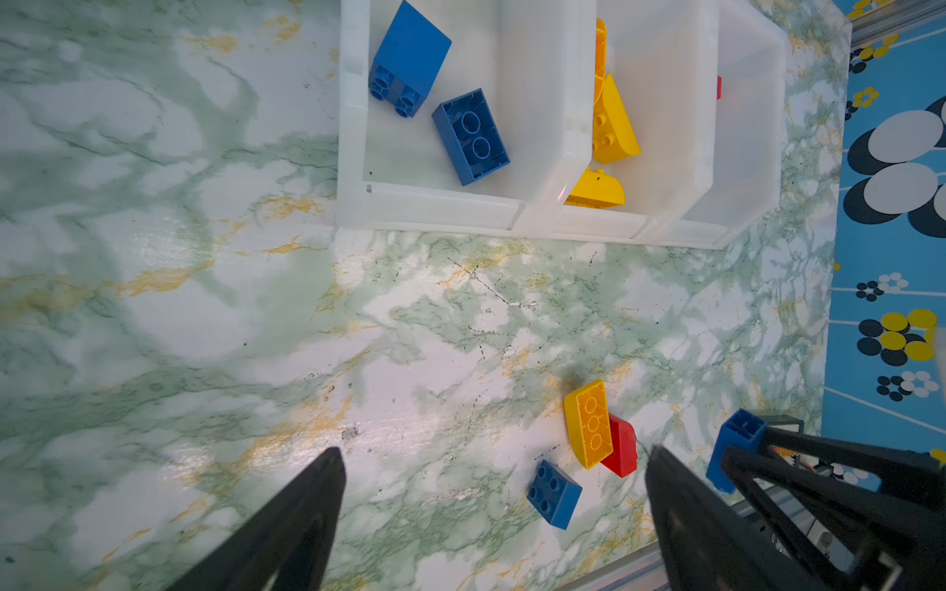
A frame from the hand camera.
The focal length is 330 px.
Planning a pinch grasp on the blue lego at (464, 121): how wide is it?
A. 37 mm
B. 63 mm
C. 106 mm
A
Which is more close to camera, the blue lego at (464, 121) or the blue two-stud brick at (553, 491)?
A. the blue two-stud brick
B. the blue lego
B
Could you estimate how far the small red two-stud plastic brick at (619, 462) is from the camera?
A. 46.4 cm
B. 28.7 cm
B
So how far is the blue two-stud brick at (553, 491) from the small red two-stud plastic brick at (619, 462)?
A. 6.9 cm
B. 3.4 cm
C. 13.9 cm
A
